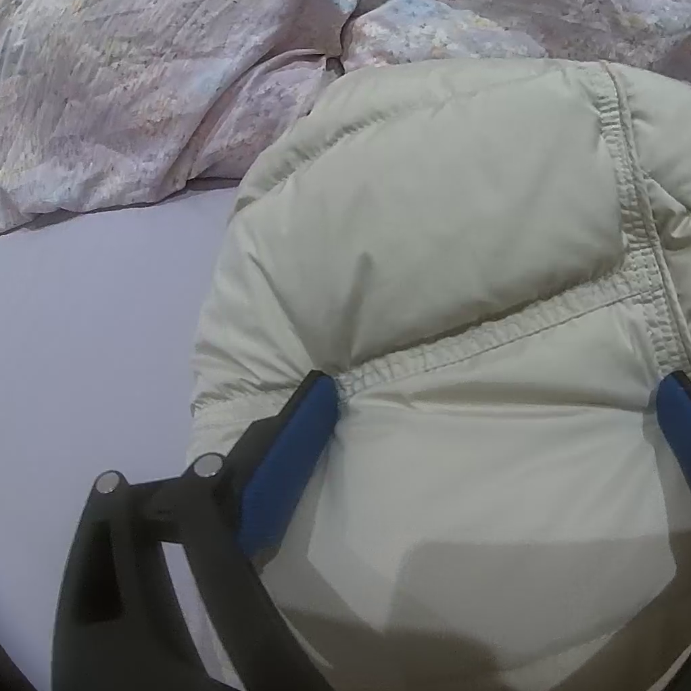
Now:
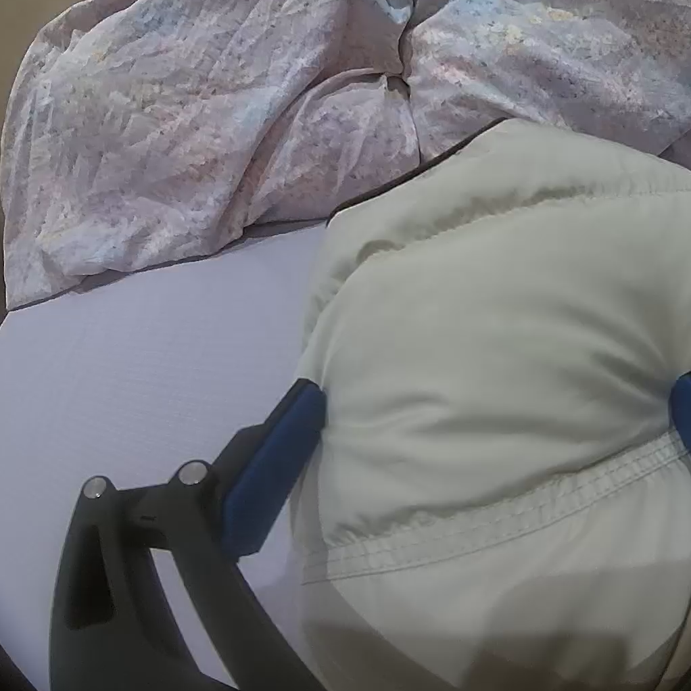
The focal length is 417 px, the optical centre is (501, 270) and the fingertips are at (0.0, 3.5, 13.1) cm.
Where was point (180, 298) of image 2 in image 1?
[130, 240]
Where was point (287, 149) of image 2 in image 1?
[232, 116]
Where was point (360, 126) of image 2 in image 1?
[297, 103]
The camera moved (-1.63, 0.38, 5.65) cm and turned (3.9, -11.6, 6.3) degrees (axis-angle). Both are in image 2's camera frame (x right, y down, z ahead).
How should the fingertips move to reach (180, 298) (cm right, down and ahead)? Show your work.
Match in image 1: (130, 240)
Lens distortion: too large to triangulate
Estimated depth ≈ 21.6 cm
Right of the camera ≈ -21.4 cm
Down from the camera ≈ 1.9 cm
From the fingertips = (right, down, depth) - fingertips = (-21.4, 1.9, 21.6) - (0.0, 3.5, 13.1) = (-21.4, -1.6, 8.5) cm
Between the fingers? no
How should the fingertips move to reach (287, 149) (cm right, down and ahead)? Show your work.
Match in image 1: (232, 116)
Lens distortion: too large to triangulate
Estimated depth ≈ 27.8 cm
Right of the camera ≈ -16.3 cm
Down from the camera ≈ -9.2 cm
From the fingertips = (right, down, depth) - fingertips = (-16.3, -9.2, 27.8) - (0.0, 3.5, 13.1) = (-16.3, -12.7, 14.7) cm
Between the fingers? no
